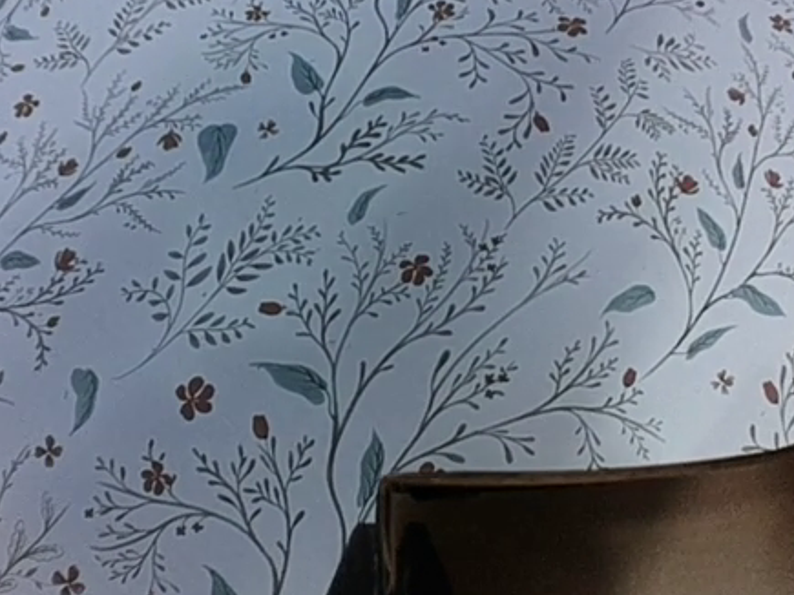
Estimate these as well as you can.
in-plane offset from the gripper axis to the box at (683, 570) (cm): right 6.5 and down 2.9
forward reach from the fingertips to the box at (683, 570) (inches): 0.4
